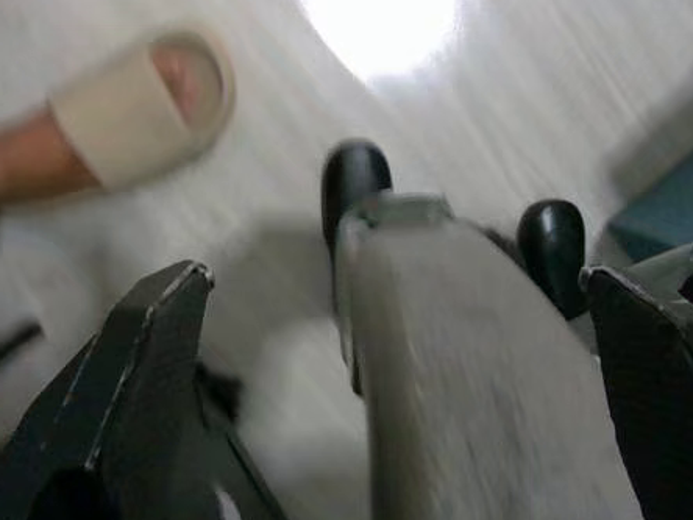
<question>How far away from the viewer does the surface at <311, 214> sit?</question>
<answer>59.1 centimeters from the camera.</answer>
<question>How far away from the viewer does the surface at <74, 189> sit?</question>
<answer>51.8 centimeters from the camera.</answer>
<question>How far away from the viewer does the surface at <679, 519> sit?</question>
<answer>8.1 centimeters from the camera.</answer>
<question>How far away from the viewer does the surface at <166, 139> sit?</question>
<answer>52.0 centimeters from the camera.</answer>
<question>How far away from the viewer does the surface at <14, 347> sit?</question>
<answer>58.9 centimeters from the camera.</answer>
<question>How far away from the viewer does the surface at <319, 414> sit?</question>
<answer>62.7 centimeters from the camera.</answer>
